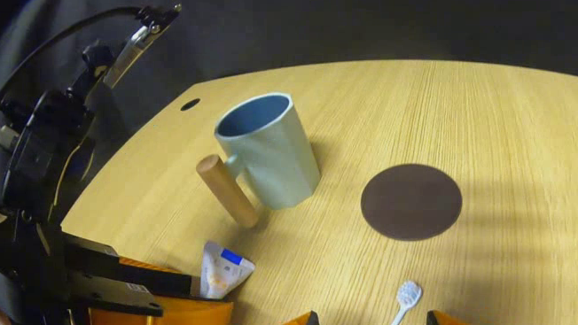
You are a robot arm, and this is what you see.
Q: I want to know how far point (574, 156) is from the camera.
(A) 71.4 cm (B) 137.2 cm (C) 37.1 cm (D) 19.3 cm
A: (D) 19.3 cm
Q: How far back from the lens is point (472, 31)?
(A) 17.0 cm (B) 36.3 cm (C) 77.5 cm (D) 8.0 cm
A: (B) 36.3 cm
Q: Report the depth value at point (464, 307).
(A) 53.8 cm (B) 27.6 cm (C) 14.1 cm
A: (C) 14.1 cm
